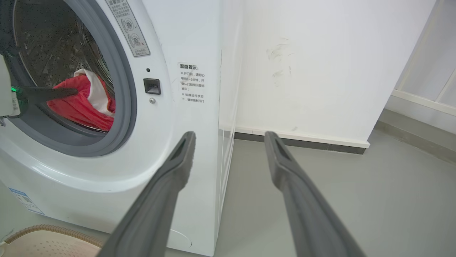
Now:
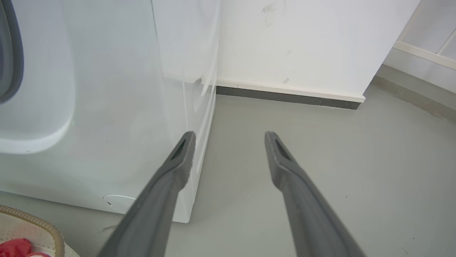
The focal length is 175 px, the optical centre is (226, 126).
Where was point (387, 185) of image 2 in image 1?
[394, 227]
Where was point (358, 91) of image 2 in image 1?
[362, 138]
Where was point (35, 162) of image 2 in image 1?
[108, 197]
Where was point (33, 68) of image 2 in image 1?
[135, 138]
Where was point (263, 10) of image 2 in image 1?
[274, 76]
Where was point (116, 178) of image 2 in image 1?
hidden
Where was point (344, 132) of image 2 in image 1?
[352, 176]
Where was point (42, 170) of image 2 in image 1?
[110, 203]
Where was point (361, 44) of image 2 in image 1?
[358, 99]
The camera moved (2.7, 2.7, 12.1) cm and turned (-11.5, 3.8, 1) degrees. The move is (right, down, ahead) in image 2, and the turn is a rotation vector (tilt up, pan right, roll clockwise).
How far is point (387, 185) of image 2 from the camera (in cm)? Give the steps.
Match in image 1: (394, 227)
Lens distortion: too large to triangulate
Depth ≈ 53.5 cm
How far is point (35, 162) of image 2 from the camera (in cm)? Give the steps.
Match in image 1: (108, 197)
Lens distortion: too large to triangulate
Depth ≈ 27.5 cm
